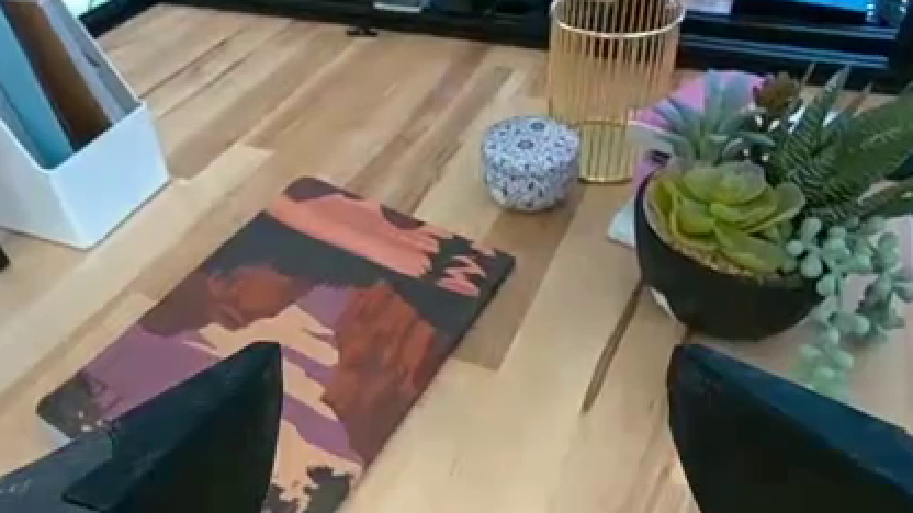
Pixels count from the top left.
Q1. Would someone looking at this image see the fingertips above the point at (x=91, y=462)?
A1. Yep.

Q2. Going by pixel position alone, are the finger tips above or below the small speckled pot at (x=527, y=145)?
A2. In the photo, the finger tips are below the small speckled pot at (x=527, y=145).

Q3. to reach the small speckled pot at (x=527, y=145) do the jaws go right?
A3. yep

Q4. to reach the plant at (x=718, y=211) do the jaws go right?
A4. yep

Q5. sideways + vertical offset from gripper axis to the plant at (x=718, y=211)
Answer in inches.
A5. To center the plant at (x=718, y=211) on the tool axis, the gripper moves 5.5 in to the right and 1.4 in down.

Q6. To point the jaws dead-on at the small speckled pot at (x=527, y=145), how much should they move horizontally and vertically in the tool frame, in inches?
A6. Go 3.0 in to the right and 1.3 in down.

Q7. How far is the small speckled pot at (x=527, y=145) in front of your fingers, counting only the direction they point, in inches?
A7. Something like 14.0 in.

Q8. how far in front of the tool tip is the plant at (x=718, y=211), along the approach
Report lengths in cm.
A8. Roughly 21.6 cm ahead of the tips.

